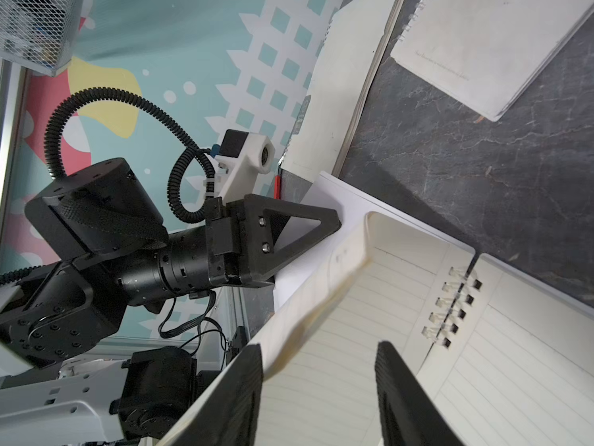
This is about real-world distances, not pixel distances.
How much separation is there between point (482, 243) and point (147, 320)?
71.7cm

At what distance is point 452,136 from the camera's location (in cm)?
19.4

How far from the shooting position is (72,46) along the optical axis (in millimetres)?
358

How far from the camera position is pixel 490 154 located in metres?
0.165

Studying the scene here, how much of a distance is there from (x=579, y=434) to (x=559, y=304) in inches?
1.91

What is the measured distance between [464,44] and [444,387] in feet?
0.763

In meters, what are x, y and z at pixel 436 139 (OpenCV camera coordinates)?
(0.114, -0.063, 0.207)

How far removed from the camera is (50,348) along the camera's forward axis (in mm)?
233

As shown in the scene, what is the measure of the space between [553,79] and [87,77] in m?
0.600

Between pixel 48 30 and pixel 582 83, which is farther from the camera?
pixel 48 30

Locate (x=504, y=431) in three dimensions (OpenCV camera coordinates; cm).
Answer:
(10.3, 9.6, 12.7)

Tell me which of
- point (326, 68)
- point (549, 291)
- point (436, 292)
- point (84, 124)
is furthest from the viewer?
point (84, 124)

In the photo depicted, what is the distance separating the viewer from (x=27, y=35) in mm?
321

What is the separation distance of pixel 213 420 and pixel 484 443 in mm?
148

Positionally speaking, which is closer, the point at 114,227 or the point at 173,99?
the point at 114,227

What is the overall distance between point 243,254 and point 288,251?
0.037 metres

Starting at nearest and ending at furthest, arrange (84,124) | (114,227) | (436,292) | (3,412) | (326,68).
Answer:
(436,292)
(114,227)
(3,412)
(326,68)
(84,124)

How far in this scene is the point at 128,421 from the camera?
31.0 cm

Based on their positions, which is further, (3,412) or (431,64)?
(3,412)

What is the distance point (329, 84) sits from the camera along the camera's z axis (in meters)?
0.398

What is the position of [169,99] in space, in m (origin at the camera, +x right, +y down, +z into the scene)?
(-0.229, -0.208, 0.499)

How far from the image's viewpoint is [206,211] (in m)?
0.227

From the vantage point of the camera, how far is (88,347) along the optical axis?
240mm
